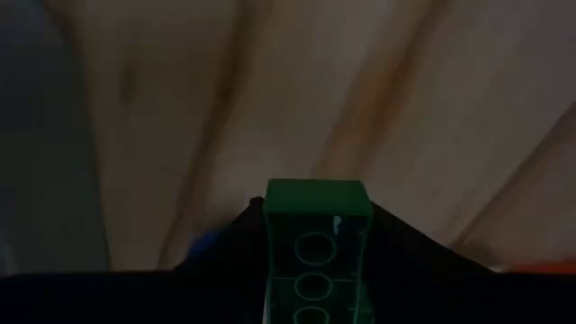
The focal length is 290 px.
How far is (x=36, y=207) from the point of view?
150 mm

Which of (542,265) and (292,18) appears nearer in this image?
(292,18)

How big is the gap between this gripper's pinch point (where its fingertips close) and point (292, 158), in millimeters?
39

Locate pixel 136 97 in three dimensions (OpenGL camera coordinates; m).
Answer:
(-0.068, 0.030, -0.129)

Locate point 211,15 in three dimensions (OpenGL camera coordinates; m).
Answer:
(-0.031, 0.058, -0.113)

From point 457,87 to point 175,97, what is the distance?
12.2 cm

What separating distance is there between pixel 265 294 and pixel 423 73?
10.6 cm

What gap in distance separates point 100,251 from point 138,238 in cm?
2.3

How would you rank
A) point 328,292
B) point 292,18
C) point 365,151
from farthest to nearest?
point 365,151
point 292,18
point 328,292

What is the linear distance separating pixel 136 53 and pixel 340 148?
0.320ft

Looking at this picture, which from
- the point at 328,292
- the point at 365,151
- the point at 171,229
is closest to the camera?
the point at 328,292

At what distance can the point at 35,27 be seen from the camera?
0.114 metres

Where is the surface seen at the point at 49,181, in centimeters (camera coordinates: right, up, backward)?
(-12.0, -0.8, -14.4)

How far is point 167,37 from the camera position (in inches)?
4.61

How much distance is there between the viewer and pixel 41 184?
144 mm

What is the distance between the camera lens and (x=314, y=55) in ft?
0.391

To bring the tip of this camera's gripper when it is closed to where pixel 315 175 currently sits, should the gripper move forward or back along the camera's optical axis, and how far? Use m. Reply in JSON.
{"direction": "forward", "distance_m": 0.035}

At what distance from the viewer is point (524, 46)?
0.116 metres

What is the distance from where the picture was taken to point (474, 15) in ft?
0.365

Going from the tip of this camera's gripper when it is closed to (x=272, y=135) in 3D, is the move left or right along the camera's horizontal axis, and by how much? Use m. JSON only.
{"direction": "left", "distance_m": 0.018}

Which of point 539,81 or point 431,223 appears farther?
point 431,223

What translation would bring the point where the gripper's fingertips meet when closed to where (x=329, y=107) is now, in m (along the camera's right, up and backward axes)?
(0.007, 0.044, -0.019)

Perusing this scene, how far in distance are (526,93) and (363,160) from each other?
0.074 meters

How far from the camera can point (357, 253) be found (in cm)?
8.6

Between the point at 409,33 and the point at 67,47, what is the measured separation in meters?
0.139

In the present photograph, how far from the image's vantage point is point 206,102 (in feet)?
0.423

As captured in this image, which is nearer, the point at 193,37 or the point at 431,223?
the point at 193,37
